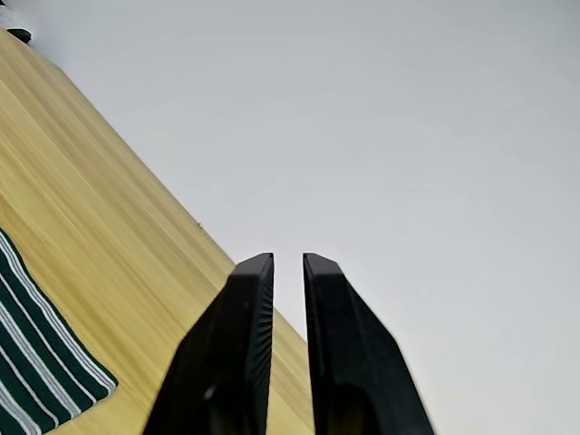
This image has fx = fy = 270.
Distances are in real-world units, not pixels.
Going straight from pixel (x=123, y=346) to pixel (x=20, y=198) covers 9.3 inches.
The camera is separated from pixel (x=144, y=198) by 25.2 inches.
The camera depth at pixel (x=329, y=211) is 29.1 inches.
Of pixel (x=141, y=280) and pixel (x=385, y=122), the camera is farther from pixel (x=385, y=122).
Along the camera's viewing axis, pixel (x=20, y=198) is 13.7 inches out.
The estimated distance from pixel (x=144, y=198) to pixel (x=385, y=122) is 24.5 inches.
The 3D distance between pixel (x=141, y=280) and pixel (x=329, y=211) comes to 18.9 inches.
